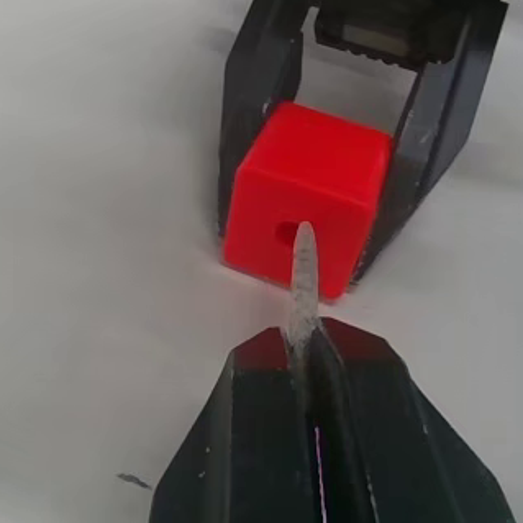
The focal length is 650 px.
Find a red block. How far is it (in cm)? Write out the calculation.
Location: (315, 164)
Edge pixels: (237, 176), (372, 221)
Span in the image = sqrt((372 - 237)^2 + (221 - 176)^2) = 142 px
Real span: about 2.9 cm
Distance = focal length * real span / span in the image = 650 * 2.9 / 142 = 13.3 cm
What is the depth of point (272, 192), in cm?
13.1
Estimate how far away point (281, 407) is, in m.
0.07
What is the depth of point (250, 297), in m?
0.15
